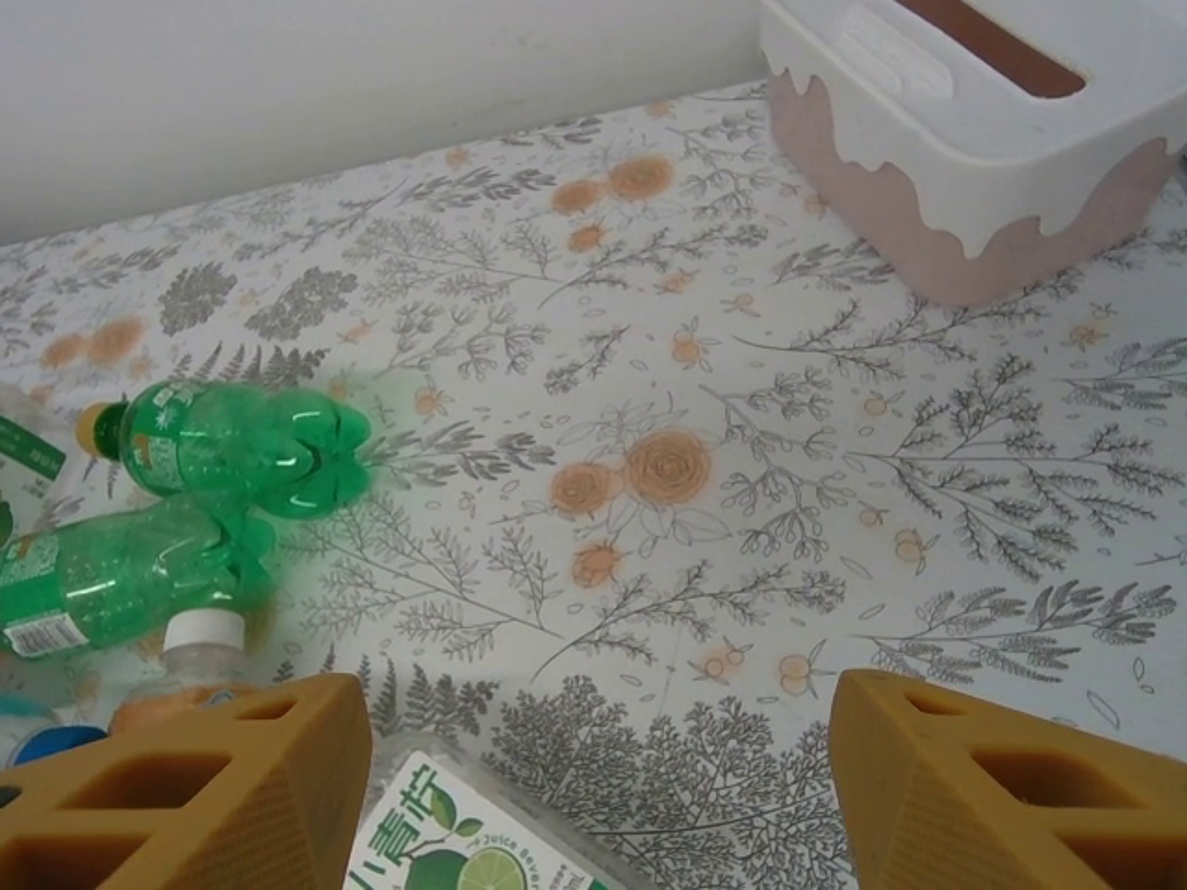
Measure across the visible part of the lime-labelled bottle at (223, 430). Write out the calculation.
True size: about 5.0 cm
Opposite edges: (219, 488), (228, 384)
Size in pixels = sqrt((228 - 219)^2 + (488 - 384)^2) = 104 px
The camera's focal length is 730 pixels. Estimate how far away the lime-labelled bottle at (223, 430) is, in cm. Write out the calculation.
Depth = focal length * true size / size in pixels = 730 * 5.0 / 104 = 35.1 cm
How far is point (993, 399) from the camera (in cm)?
31.5
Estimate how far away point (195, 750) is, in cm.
7.1
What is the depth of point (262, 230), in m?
0.504
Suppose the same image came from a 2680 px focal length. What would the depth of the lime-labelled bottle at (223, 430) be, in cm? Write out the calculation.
Depth = focal length * true size / size in pixels = 2680 * 5.0 / 104 = 128.8 cm
